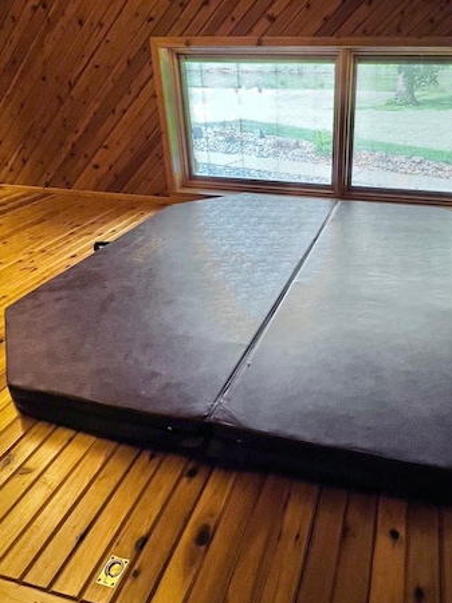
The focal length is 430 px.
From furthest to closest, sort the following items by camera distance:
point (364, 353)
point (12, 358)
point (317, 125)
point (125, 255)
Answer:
1. point (317, 125)
2. point (125, 255)
3. point (12, 358)
4. point (364, 353)

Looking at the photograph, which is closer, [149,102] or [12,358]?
[12,358]

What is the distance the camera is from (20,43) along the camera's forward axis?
3.76 m

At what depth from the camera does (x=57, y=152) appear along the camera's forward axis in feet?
13.5

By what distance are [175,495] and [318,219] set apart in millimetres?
1736

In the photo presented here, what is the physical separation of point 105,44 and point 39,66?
2.24 feet

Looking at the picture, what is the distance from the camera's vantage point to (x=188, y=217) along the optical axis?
2.71 metres

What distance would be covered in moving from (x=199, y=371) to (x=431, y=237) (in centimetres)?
150

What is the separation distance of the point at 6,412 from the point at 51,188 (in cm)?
312

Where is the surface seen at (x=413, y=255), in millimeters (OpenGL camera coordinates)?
(948, 242, -2023)

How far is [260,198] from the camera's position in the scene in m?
2.96

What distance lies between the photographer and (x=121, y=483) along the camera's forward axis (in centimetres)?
139

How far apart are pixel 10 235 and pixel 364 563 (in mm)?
3214

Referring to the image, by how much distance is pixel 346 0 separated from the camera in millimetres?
2587

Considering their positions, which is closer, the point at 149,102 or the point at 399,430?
the point at 399,430

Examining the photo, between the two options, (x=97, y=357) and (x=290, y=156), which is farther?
(x=290, y=156)

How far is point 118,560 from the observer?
120 centimetres

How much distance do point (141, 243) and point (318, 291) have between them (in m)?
1.10

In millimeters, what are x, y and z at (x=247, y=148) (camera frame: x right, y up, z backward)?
(205, 1314, -3544)

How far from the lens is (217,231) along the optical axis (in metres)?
2.49

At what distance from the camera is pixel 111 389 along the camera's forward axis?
1479 millimetres

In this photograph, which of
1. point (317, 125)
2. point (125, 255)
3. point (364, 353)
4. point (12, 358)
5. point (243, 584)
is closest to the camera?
point (243, 584)

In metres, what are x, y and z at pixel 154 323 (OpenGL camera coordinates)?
(-0.25, -0.07, -1.76)
